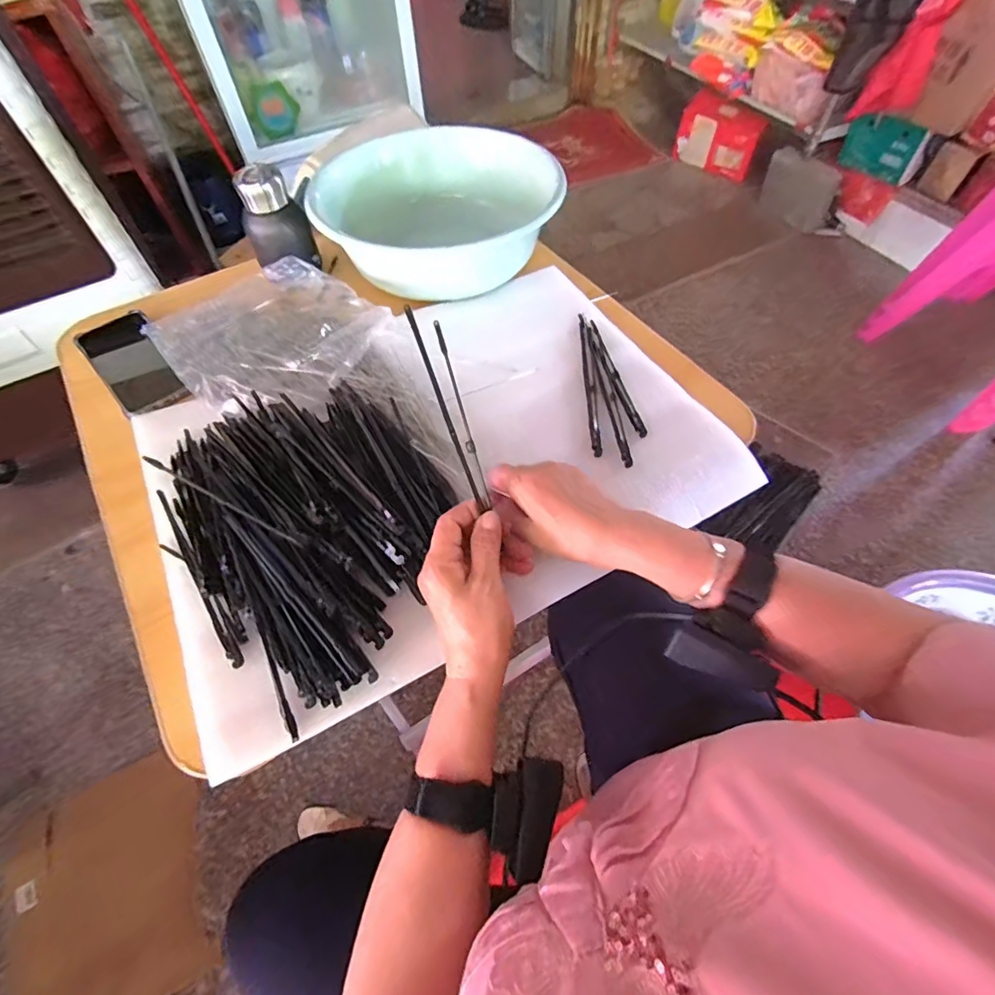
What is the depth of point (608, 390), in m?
0.523
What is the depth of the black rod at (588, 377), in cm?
53.3
